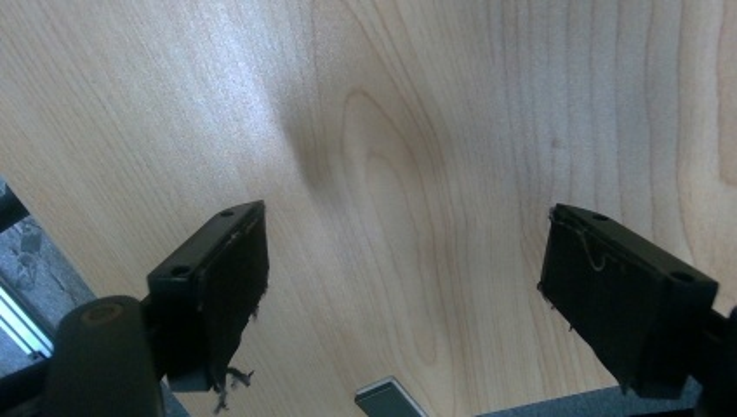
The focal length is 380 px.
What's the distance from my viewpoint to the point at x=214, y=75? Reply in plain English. 4.6 inches or so.
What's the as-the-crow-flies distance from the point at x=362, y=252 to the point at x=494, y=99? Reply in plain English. I'd say 2.8 inches.
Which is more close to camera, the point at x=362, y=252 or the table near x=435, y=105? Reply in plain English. Going with the table near x=435, y=105.
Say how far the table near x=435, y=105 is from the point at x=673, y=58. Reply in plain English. Looks like 3.0 inches.
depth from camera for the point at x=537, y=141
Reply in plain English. Around 5.1 inches.
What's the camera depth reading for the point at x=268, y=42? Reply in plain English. Estimated at 4.5 inches.
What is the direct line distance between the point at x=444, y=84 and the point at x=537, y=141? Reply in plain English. Close to 1.5 inches.
